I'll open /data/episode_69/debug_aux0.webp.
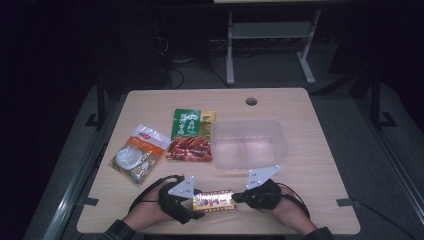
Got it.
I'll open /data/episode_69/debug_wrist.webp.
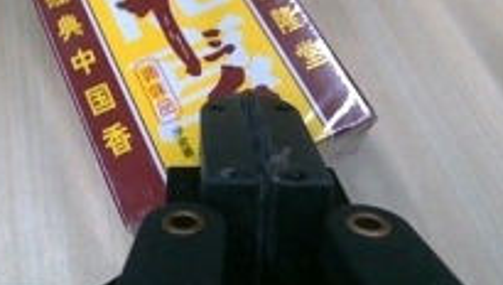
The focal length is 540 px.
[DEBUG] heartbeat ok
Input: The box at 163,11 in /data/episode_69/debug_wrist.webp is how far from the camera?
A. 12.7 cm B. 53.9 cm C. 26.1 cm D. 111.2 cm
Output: A. 12.7 cm
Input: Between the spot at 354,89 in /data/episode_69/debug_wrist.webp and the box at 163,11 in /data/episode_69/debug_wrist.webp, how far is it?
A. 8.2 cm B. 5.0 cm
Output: B. 5.0 cm
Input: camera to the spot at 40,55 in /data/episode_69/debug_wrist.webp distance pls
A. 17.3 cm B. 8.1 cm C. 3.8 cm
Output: A. 17.3 cm
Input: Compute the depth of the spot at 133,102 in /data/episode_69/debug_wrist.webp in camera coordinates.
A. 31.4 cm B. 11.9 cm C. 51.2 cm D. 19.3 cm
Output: B. 11.9 cm
